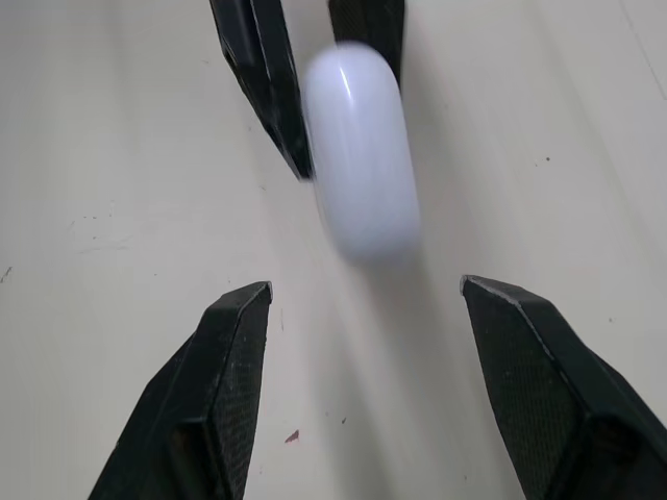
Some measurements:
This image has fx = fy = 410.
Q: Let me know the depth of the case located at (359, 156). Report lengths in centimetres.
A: Maybe 8.7 centimetres.
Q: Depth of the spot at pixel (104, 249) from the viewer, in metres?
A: Close to 0.183 metres.
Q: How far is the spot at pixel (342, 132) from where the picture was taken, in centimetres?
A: Roughly 8.9 centimetres from the viewpoint.
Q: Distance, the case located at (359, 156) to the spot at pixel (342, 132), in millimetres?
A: 7 millimetres or so.
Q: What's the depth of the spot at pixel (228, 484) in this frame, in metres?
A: Somewhere near 0.064 metres.
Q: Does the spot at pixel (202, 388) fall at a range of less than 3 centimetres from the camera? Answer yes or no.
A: no
